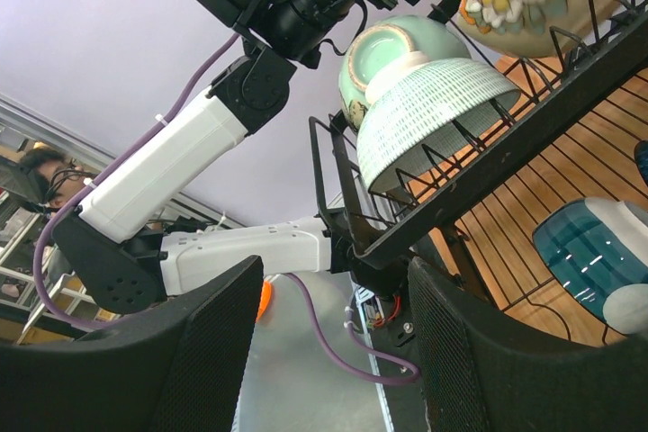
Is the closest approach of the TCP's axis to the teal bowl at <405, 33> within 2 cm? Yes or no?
no
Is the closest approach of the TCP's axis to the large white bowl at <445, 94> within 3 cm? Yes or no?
no
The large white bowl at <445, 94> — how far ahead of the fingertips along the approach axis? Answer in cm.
Something like 10.1 cm.
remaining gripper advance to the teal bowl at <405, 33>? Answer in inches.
It's 7.9 in.
